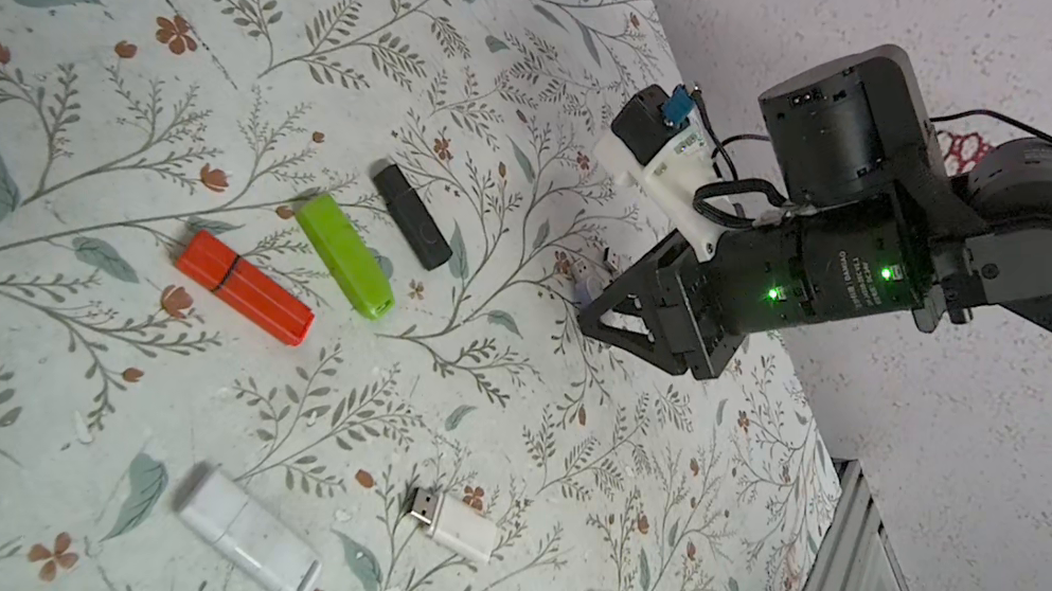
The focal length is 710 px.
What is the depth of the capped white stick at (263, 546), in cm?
24.7
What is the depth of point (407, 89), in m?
0.381
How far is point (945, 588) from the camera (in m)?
0.797
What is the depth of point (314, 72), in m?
0.340
